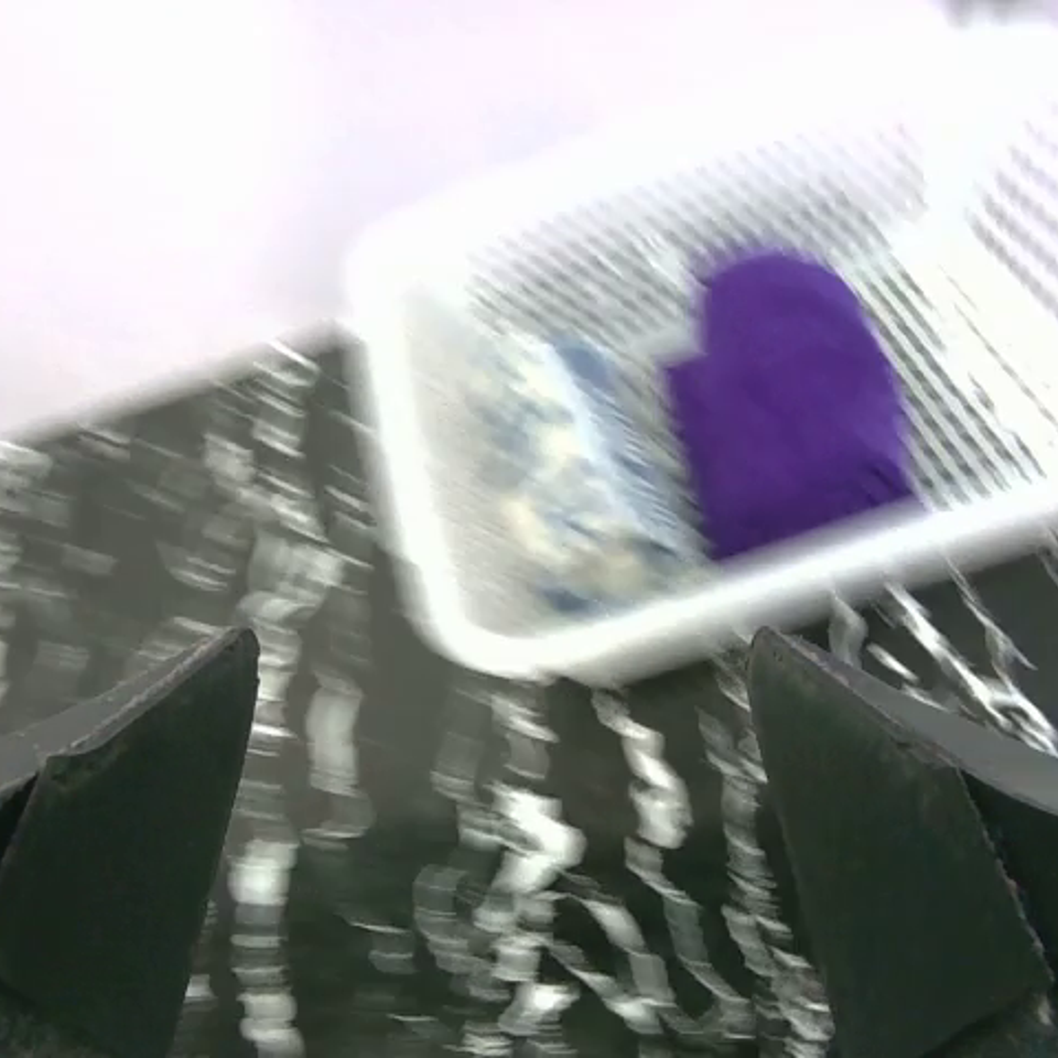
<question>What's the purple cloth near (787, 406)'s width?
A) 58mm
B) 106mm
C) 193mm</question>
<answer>B) 106mm</answer>
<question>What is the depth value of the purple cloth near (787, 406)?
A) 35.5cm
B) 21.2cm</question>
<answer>A) 35.5cm</answer>
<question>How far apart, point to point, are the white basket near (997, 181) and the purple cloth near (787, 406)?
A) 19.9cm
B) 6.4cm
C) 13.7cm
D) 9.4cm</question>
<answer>A) 19.9cm</answer>
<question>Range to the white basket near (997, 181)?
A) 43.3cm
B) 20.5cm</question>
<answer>A) 43.3cm</answer>
